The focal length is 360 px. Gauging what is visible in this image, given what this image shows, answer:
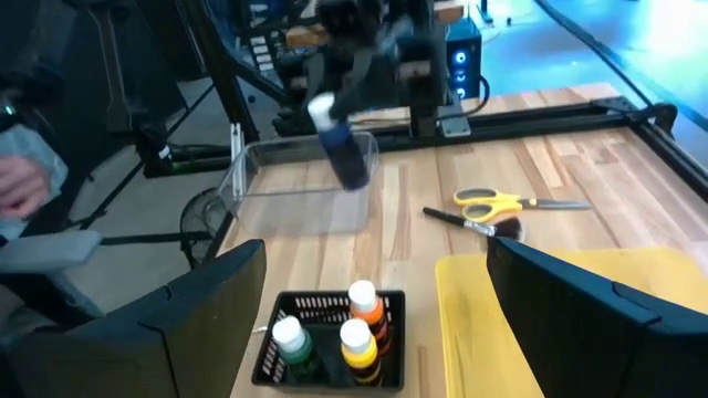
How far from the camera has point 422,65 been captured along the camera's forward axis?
1.091ft

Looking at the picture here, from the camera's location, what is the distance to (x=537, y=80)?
257.4 cm

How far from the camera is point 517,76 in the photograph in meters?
2.671

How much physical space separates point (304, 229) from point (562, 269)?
51.6 cm

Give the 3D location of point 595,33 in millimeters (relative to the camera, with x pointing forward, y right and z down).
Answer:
(2991, 2039, -1369)

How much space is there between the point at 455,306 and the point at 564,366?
15.31 inches

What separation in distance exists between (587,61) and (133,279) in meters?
3.294

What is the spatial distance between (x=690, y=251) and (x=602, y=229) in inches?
3.65

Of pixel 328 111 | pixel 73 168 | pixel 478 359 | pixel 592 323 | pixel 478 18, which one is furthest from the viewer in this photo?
pixel 478 18

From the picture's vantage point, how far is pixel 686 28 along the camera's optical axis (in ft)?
9.045

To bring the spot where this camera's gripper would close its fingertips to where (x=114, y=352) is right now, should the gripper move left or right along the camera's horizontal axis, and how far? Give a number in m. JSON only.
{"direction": "left", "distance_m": 0.041}

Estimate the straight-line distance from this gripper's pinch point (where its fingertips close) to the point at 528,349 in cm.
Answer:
4.4

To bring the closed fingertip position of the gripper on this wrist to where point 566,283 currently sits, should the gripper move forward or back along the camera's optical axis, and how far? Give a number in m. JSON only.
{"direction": "back", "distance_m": 0.034}

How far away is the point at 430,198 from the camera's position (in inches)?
23.72

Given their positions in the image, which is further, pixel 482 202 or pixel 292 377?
pixel 482 202

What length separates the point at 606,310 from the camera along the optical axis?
0.214ft

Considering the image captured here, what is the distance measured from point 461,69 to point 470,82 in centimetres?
11.7

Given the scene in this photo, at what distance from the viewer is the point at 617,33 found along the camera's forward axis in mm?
2911

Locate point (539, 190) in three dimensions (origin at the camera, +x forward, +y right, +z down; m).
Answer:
(0.569, 0.296, -0.010)

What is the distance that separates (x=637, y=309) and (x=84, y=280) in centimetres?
234.4

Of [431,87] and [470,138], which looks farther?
[470,138]

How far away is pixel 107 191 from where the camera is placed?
2.512 meters

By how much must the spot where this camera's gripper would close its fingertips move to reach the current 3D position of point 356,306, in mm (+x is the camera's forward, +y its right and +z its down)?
(253, -6, 92)

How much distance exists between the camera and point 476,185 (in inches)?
23.93

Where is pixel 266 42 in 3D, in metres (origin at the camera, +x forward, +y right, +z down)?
(1.704, -0.410, -0.732)

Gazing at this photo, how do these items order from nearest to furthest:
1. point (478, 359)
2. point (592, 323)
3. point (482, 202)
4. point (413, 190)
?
point (592, 323) → point (478, 359) → point (482, 202) → point (413, 190)
